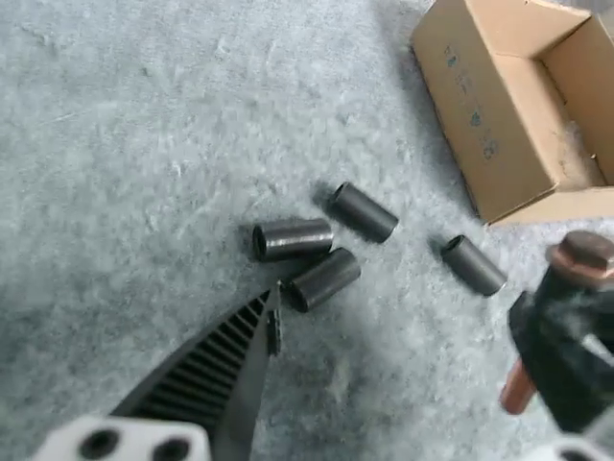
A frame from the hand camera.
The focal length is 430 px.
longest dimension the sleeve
0.037 m
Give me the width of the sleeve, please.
0.017 m
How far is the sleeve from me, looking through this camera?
0.196 m
